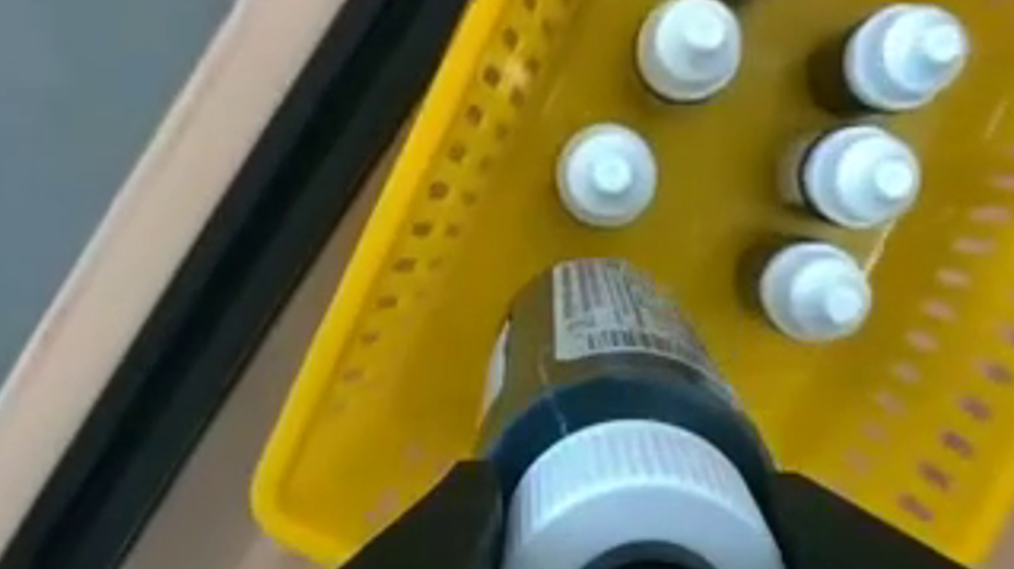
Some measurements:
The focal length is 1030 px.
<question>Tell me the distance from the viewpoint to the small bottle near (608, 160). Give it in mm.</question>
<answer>Roughly 176 millimetres.</answer>
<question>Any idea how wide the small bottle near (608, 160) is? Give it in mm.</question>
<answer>Roughly 17 millimetres.</answer>
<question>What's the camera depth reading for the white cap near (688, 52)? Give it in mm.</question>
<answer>Roughly 174 millimetres.</answer>
